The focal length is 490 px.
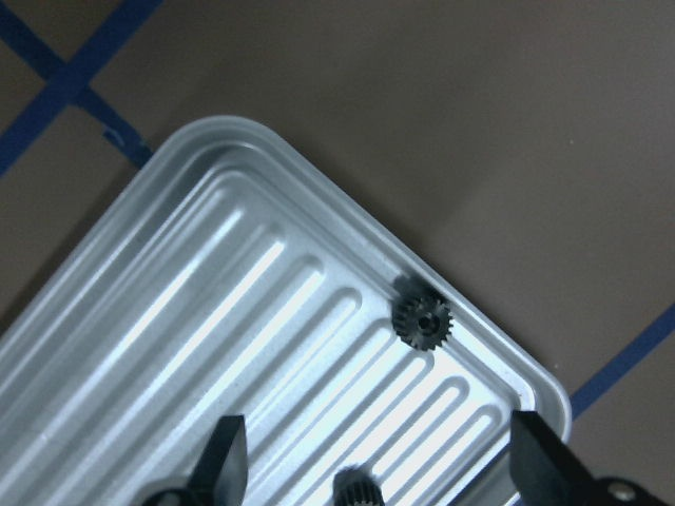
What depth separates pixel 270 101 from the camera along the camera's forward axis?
183 millimetres

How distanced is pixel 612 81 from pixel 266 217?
0.471 ft

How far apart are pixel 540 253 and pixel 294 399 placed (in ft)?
0.383

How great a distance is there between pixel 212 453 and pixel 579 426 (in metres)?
0.166

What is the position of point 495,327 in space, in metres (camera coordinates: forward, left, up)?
(0.191, -0.061, -0.028)

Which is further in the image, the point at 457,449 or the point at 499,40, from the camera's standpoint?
the point at 457,449

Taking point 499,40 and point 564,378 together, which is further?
point 564,378

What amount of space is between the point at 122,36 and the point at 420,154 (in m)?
0.117

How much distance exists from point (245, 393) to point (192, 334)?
32 millimetres

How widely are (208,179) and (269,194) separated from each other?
0.023 meters

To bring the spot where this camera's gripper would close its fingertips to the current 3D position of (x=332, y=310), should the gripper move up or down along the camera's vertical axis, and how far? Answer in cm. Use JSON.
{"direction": "up", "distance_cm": 3.5}

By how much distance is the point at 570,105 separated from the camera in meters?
0.190

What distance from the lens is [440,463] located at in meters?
0.211

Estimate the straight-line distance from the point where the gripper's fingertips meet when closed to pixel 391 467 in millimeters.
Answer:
61

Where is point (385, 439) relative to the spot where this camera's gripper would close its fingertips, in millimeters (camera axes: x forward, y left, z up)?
(47, -8, -20)

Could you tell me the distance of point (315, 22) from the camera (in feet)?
0.588

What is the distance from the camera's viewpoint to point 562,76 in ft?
0.615

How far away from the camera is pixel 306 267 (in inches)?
7.57

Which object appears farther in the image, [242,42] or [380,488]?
[380,488]

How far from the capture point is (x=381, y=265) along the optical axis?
194 millimetres

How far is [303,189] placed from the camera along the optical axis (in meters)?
0.186

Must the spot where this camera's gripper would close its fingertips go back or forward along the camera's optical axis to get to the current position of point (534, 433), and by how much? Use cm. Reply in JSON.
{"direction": "back", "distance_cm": 2.9}

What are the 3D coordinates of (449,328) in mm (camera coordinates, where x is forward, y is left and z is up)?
(199, -45, -30)

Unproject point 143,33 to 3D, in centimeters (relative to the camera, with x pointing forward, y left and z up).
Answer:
(17.6, 7.0, 8.0)

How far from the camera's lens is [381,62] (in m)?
0.183
